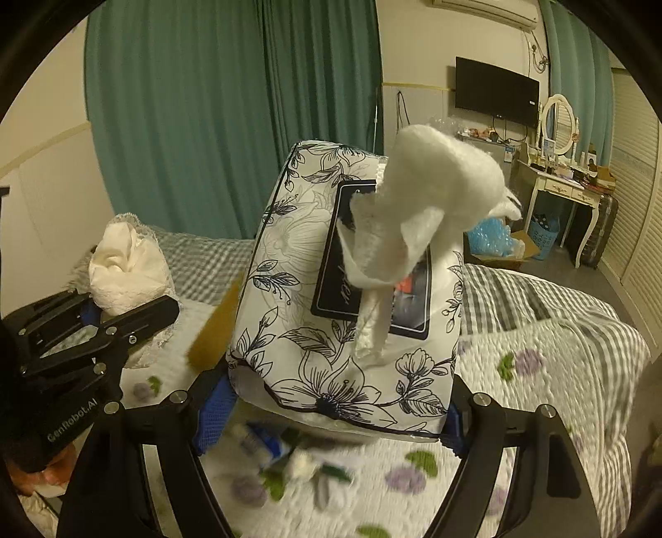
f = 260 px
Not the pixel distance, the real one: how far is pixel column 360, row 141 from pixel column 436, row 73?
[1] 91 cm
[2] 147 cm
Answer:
1
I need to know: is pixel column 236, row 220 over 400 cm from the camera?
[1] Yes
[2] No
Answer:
2
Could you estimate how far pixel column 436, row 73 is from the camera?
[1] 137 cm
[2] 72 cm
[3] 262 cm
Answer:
1
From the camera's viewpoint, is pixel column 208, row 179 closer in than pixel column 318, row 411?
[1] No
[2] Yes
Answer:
1
